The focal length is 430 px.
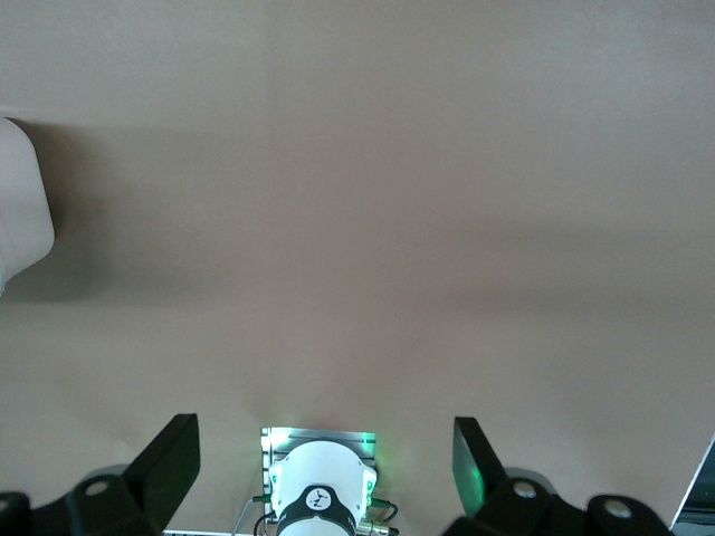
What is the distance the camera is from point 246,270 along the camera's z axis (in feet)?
2.067

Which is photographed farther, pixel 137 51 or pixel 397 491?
pixel 397 491

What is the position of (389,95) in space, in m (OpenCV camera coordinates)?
(0.037, -0.219, 0.542)

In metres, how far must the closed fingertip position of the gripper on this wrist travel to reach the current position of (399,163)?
0.460

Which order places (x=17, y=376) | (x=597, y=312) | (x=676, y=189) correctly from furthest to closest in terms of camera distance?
(x=17, y=376) > (x=597, y=312) > (x=676, y=189)

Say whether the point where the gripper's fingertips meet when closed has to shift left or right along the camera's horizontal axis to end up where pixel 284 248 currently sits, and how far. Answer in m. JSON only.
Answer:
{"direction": "left", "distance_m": 0.097}

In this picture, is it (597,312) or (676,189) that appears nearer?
(676,189)

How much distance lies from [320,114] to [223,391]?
462mm

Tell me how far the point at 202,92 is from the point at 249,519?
0.750 m

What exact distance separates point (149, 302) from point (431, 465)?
54.7 cm

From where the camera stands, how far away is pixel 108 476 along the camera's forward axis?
0.364ft

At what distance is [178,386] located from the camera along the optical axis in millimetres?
706

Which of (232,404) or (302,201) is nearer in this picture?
(302,201)

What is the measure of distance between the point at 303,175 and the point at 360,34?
0.186m

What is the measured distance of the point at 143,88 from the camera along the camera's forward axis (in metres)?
0.541

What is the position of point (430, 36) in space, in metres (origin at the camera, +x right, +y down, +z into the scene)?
(0.085, -0.282, 0.518)

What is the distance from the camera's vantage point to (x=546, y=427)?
73.0cm

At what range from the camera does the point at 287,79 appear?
536 mm

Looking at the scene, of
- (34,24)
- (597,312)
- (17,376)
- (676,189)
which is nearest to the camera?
(34,24)

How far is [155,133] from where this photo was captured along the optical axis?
1.839 ft

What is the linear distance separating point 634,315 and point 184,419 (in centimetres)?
69.7

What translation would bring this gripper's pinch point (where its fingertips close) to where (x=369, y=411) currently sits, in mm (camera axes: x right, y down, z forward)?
(26, 177, 556)

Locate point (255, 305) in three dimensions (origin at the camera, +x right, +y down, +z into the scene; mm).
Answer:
(-158, 54, 651)

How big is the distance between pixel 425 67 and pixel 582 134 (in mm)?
223

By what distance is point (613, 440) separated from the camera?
0.739 m

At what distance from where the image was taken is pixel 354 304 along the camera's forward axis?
649 mm

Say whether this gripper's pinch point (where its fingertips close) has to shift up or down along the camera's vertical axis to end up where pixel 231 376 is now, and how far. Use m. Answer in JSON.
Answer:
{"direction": "down", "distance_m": 0.114}
